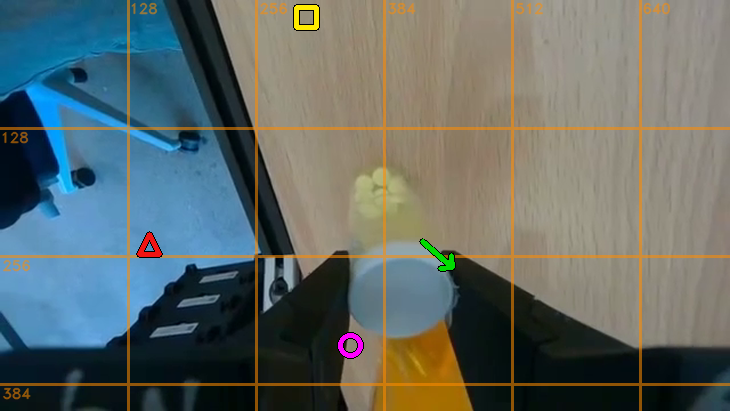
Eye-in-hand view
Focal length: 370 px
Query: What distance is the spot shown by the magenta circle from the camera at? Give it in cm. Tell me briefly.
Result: Close to 17.7 centimetres.
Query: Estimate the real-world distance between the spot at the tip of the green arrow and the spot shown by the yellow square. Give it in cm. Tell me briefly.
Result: About 9.3 centimetres.
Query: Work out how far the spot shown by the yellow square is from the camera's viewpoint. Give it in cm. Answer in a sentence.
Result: Its depth is about 12.3 centimetres.
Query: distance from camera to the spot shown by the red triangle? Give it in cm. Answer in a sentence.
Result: That's 125.9 centimetres.
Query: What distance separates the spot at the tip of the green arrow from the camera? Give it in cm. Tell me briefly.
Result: Roughly 9.6 centimetres.
